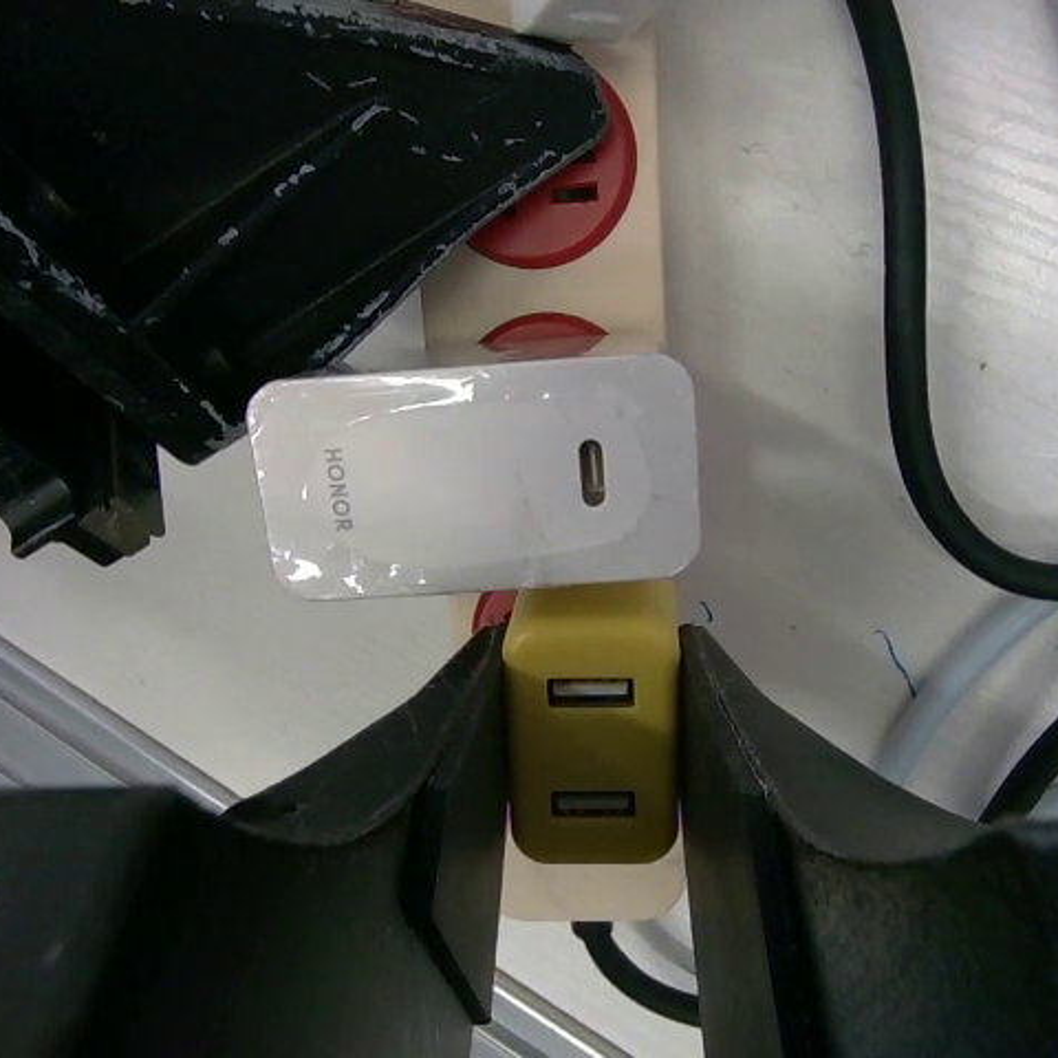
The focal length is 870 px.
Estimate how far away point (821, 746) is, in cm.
9.3
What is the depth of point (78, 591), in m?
0.267
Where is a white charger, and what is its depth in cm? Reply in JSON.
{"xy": [527, 472], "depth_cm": 11.1}
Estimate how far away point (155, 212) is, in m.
0.114
